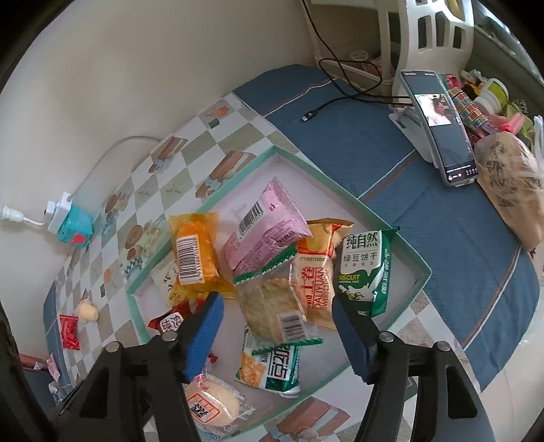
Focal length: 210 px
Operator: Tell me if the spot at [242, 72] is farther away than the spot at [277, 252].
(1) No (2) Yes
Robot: (2)
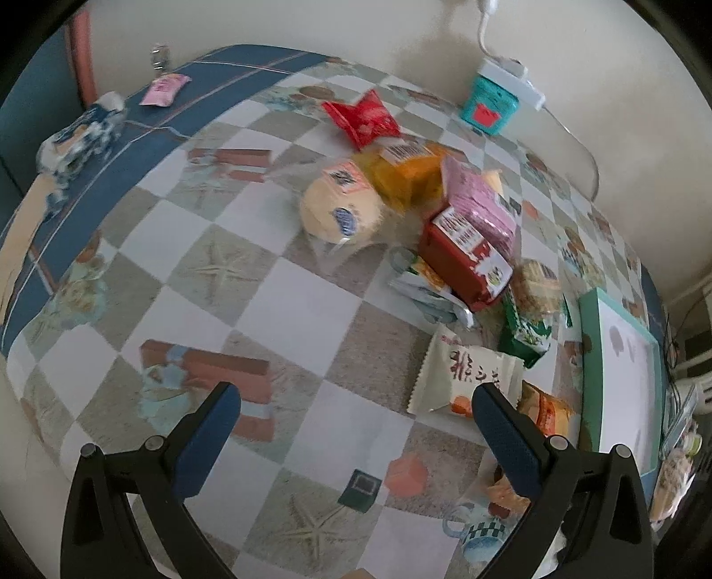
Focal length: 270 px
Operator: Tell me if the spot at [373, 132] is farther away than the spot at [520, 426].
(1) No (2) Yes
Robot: (2)
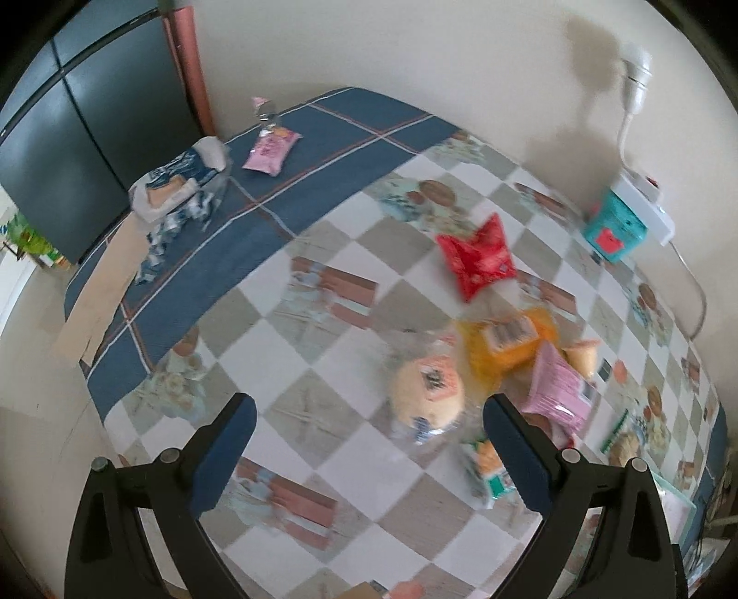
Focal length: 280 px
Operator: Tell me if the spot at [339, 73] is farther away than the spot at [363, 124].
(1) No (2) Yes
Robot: (2)
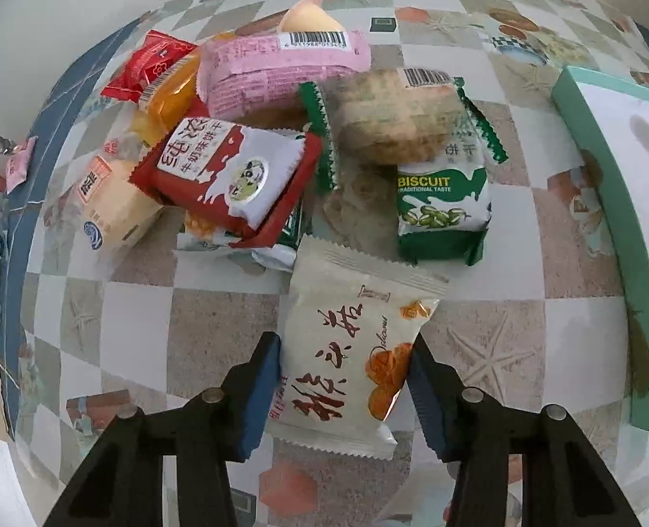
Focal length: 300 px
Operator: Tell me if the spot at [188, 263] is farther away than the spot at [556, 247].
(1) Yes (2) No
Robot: (1)
